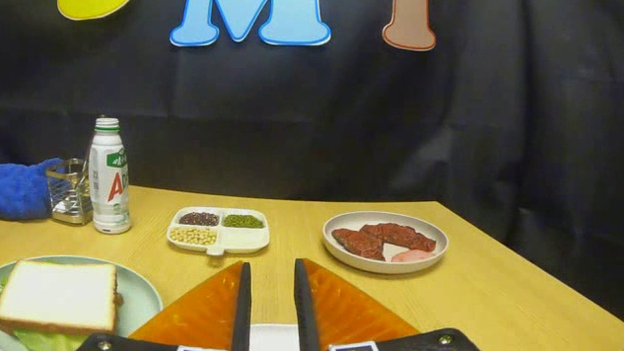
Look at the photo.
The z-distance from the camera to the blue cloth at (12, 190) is 371 mm.
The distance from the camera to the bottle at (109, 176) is 412 mm.
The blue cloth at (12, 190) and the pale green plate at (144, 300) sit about 360 mm from each other.
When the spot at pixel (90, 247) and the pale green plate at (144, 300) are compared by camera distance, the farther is the spot at pixel (90, 247).
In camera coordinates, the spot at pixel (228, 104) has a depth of 637 mm.
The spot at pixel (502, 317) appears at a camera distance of 302 mm.
